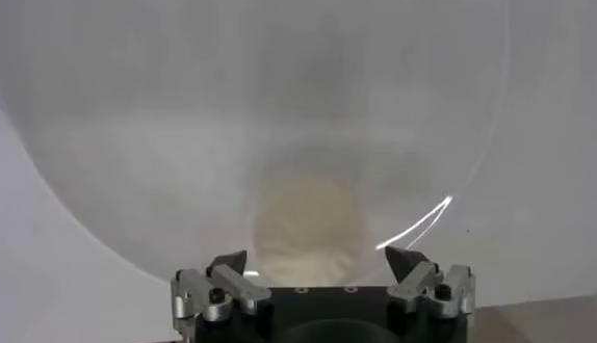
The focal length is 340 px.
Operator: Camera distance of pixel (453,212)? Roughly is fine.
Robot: 11 inches.
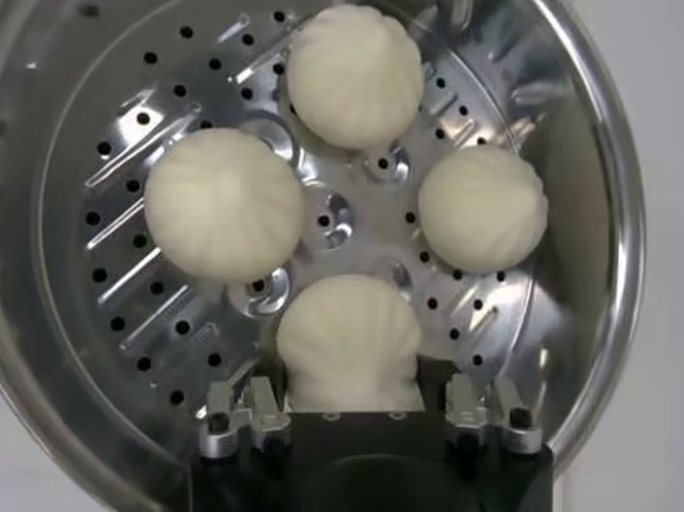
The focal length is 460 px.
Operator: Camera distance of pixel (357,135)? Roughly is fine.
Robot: 9 inches.
